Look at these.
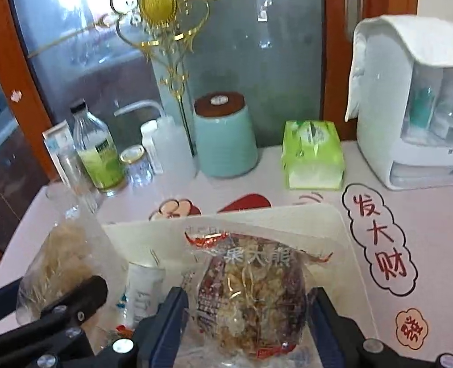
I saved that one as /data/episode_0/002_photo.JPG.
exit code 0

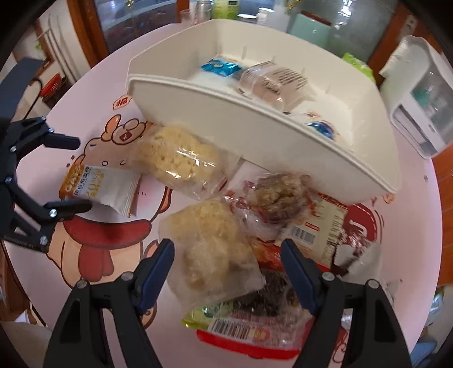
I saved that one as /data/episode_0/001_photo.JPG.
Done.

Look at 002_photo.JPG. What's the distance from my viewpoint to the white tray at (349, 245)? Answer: ~261 mm.
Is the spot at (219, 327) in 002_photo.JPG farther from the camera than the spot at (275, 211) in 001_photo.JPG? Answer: No.
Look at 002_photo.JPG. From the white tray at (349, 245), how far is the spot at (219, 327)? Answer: ~216 mm.
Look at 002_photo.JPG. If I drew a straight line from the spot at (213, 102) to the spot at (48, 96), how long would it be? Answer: ~380 mm.
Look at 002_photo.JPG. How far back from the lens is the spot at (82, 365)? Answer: ~62 mm.
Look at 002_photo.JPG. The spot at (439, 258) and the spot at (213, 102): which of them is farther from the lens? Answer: The spot at (213, 102).
